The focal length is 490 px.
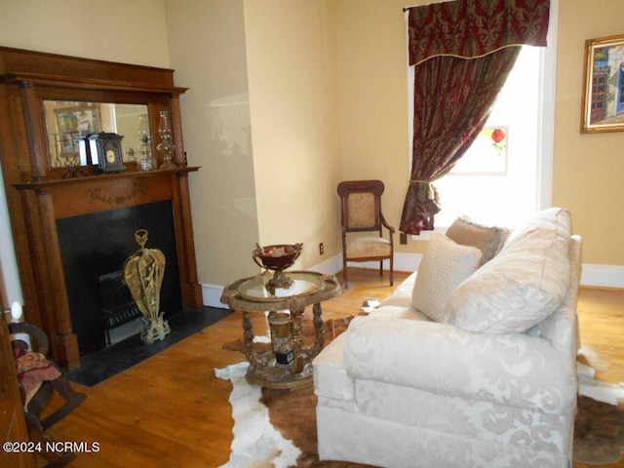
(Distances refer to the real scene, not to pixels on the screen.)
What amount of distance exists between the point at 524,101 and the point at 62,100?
3.88 metres

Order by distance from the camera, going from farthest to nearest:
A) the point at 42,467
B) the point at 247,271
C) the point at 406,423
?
1. the point at 247,271
2. the point at 42,467
3. the point at 406,423

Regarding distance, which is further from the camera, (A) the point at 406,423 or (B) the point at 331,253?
(B) the point at 331,253

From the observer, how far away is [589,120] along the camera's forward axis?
13.9 feet

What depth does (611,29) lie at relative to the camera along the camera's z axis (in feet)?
13.3

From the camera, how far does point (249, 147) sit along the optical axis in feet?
13.3

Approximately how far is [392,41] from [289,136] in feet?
5.01

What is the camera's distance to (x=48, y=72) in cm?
327

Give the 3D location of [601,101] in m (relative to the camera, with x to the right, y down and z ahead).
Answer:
(2.45, -1.12, 4.17)

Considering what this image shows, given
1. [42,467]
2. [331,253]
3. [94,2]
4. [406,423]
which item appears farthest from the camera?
[331,253]

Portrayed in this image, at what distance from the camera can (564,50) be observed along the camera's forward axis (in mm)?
4246

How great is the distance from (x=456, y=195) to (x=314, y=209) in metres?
1.46

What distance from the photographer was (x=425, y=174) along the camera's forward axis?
4.93 meters

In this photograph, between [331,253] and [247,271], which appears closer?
[247,271]

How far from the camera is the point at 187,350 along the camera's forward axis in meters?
3.59

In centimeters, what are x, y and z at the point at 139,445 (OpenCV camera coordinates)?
(-86, 105, 246)

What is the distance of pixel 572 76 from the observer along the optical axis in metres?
4.25

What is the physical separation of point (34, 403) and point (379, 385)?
1.88 meters

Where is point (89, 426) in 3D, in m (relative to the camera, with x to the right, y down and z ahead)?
(-1.19, 1.03, 2.64)

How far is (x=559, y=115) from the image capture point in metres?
4.35

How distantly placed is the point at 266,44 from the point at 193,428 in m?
3.04

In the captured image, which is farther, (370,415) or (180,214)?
(180,214)

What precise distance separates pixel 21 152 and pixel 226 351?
1.87 metres
